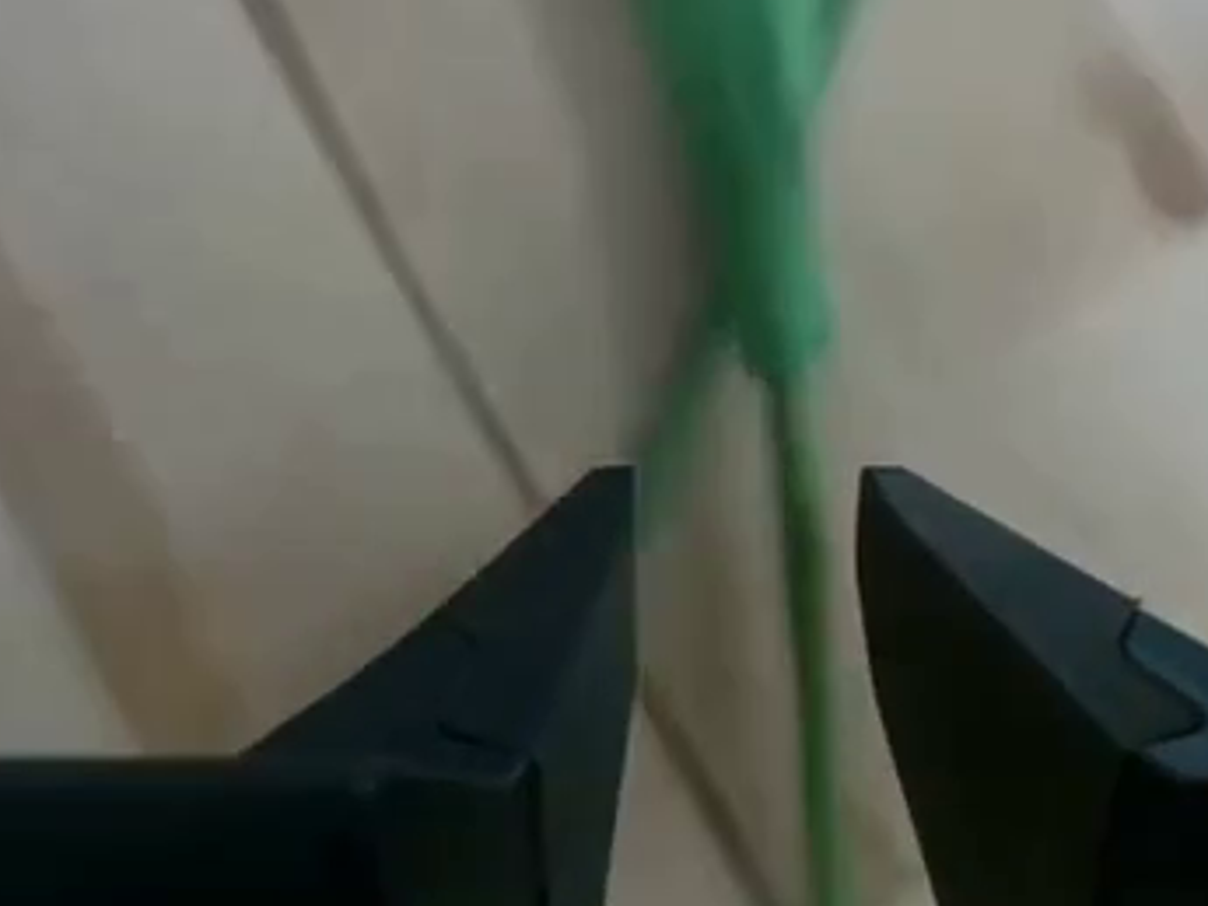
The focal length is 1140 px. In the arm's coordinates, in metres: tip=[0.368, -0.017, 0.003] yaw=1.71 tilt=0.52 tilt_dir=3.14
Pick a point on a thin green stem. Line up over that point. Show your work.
Thin green stem: pixel (800, 554)
Where the gripper would land: (758, 527)
Error right in the image ≈ 0.004 m
Error up in the image ≈ -0.003 m
Image right, in the arm's axes = (cos(yaw), sin(yaw)) = (cos(1.71), sin(1.71)) = (-0.139, 0.990)
Image up, in the arm's axes = (-sin(yaw), cos(yaw)) = (-0.990, -0.139)
Move = error right × image right + error up × image up = 0.004 × (-0.139, 0.990) + (-0.003) × (-0.990, -0.139) = (0.002, 0.004) m
New position = tip + move = (0.368, -0.017) + (0.002, 0.004) = (0.370, -0.013) m
Length of the move = √(0.002² + 0.004²) = 0.004 m
Lined up already (within 0.02 m)? 0.004 < 0.02, so yes
